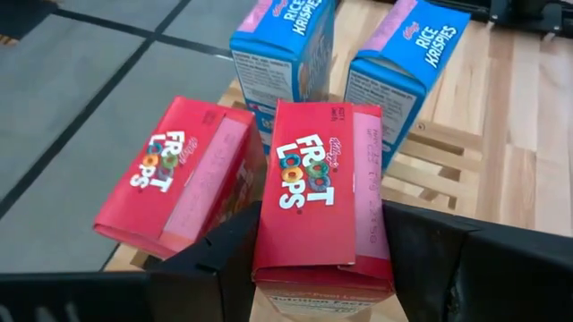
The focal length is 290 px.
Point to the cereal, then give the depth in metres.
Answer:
[319,197], 0.094 metres

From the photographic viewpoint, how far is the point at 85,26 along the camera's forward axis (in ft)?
6.33

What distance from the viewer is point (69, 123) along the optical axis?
1.52 metres

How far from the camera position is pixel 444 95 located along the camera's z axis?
20.04 inches

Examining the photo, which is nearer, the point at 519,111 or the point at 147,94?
the point at 519,111

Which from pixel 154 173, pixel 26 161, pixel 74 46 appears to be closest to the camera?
pixel 154 173

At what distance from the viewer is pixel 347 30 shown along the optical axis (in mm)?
606

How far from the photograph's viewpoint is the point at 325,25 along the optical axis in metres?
0.19

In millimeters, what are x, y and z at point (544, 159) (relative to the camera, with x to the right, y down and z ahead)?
(389, -6, 438)

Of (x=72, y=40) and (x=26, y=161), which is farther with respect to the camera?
(x=72, y=40)

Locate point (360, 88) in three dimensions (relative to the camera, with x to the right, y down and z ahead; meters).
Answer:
(0.039, -0.041, 0.159)

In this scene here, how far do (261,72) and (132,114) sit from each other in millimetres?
1609

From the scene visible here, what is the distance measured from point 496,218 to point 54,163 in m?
1.75

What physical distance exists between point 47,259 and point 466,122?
1.53 meters

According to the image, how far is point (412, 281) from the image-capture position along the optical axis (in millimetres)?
75

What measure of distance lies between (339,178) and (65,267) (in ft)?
4.81

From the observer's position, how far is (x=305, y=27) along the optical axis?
16.1cm

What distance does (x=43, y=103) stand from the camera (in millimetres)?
1592
